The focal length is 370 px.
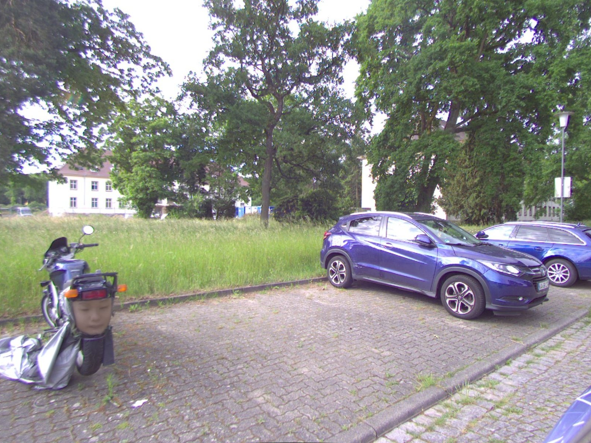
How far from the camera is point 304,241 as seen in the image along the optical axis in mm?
9712

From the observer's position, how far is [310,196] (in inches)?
1273

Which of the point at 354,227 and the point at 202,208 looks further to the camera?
the point at 202,208

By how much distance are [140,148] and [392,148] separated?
105ft

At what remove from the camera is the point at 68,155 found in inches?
1005

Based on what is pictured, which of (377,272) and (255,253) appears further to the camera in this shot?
(255,253)

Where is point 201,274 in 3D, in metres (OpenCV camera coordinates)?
(-1.80, 0.98, 7.02)

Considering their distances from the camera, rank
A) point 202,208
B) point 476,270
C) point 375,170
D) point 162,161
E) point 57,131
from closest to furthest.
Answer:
point 476,270, point 57,131, point 375,170, point 202,208, point 162,161

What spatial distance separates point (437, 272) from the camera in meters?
5.97

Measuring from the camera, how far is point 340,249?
7.56 meters

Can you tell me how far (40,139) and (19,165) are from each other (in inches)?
164

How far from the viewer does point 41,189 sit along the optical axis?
867 inches

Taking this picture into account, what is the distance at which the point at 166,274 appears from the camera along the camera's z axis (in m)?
6.73

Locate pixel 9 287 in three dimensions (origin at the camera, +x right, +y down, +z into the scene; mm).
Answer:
(-4051, 891, 5179)

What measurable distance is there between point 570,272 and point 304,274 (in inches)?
240

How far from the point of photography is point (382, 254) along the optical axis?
677 cm

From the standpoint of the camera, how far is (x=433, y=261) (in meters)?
6.01

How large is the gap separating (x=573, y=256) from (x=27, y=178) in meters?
25.9

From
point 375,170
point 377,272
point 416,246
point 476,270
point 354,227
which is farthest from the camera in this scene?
point 375,170

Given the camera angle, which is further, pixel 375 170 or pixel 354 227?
pixel 375 170

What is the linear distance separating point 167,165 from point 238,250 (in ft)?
160

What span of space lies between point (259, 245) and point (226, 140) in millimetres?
16913

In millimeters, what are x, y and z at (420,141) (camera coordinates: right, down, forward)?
(8574, -5253, 25046)
